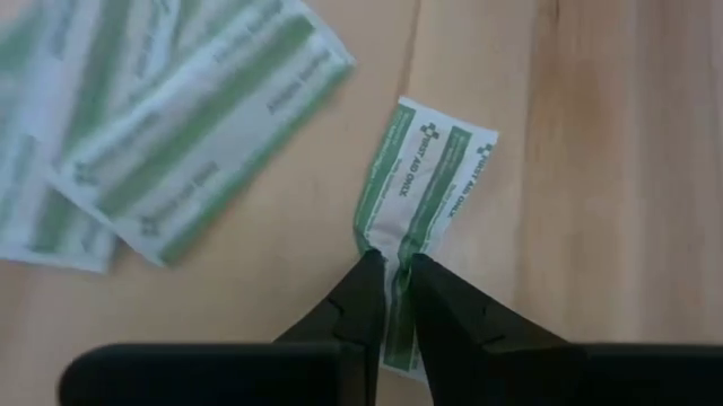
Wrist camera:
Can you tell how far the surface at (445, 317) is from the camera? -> roughly 74 mm
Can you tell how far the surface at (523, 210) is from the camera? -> roughly 119 mm
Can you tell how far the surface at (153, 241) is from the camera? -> roughly 102 mm
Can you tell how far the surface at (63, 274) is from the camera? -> roughly 98 mm
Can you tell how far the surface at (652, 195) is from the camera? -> roughly 127 mm
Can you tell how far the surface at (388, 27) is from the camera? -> roughly 127 mm
